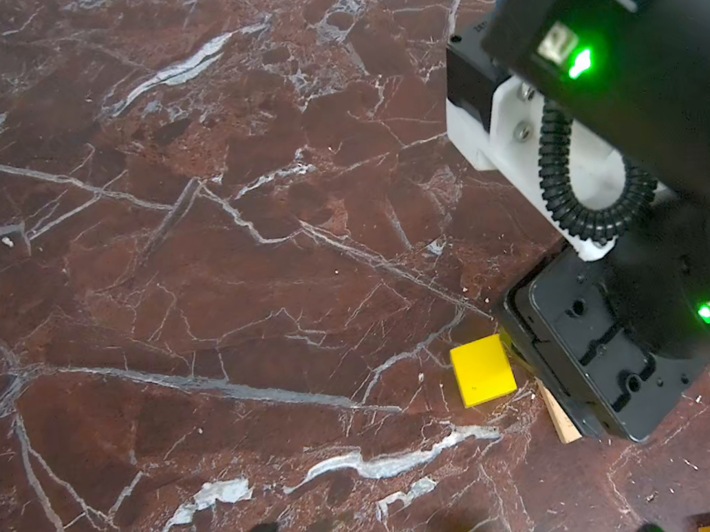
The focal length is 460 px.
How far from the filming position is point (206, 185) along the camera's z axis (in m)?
0.352

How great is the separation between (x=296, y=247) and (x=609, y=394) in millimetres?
223

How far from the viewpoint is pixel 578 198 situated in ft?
0.463

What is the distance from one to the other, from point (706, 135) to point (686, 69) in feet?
0.039

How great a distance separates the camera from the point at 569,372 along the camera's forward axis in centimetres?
15.2

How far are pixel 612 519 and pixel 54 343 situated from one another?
0.353 meters

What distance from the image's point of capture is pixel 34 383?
0.332m

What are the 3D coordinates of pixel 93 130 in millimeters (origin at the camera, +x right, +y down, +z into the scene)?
(-176, -88, 386)

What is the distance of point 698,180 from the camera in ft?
0.240

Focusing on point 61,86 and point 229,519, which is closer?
point 229,519

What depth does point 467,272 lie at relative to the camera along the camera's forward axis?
0.292 metres

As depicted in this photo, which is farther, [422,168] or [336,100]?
[336,100]

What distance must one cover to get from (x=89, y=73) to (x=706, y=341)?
0.434 meters

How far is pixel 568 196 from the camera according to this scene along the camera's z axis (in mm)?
137

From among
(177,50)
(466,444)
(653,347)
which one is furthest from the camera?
(177,50)

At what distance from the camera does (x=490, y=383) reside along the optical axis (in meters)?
0.239

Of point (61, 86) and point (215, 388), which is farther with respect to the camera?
point (61, 86)

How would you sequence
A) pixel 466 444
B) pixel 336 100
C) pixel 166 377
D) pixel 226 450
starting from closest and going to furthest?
pixel 466 444, pixel 226 450, pixel 166 377, pixel 336 100

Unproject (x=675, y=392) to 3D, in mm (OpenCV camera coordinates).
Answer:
(116, 43, 144)

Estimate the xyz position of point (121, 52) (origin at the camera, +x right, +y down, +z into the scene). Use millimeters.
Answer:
(-165, -147, 404)

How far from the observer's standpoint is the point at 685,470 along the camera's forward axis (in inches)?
8.90

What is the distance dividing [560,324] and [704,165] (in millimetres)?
87

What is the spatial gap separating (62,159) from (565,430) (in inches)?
14.84
